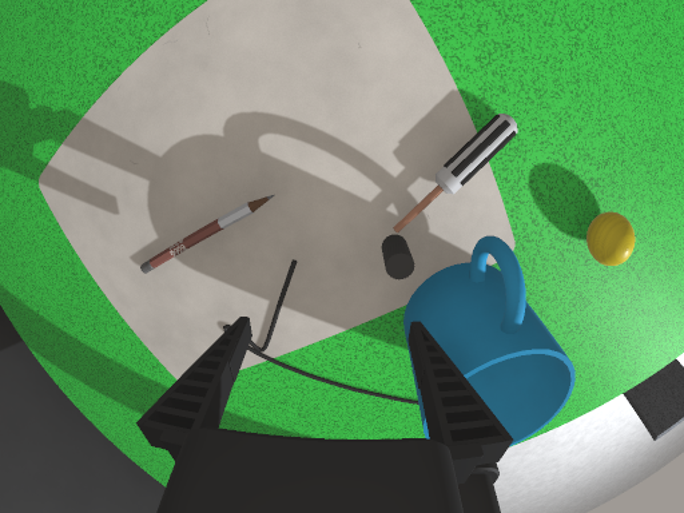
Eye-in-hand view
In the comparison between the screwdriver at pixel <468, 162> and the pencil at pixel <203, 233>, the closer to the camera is the screwdriver.
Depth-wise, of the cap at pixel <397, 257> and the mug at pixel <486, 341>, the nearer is the mug.
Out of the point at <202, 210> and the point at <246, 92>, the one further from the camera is the point at <202, 210>.
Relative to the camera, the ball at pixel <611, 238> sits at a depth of 16.7 cm.
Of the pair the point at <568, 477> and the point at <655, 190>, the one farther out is the point at <568, 477>.
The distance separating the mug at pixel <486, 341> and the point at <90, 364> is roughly 39.9 cm.
